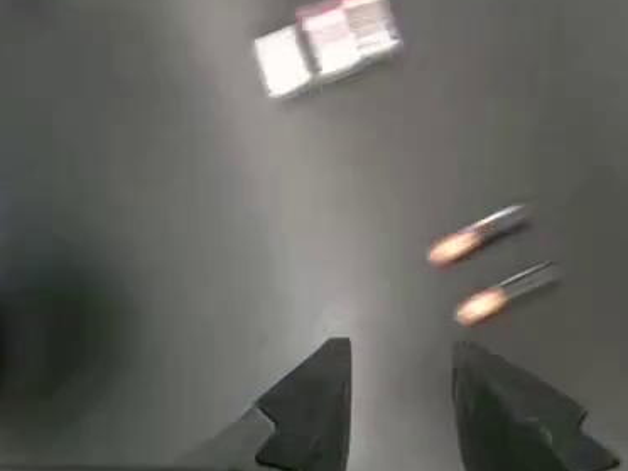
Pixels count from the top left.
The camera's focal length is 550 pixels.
To get the tool pointing straight at the white battery near (x=279, y=54), which way do I go and by how much? A rough figure will do.
left by 0.05m, up by 0.06m

Tell me the distance between the camera and the white battery near (x=279, y=54). A rough figure will do.
~0.28m

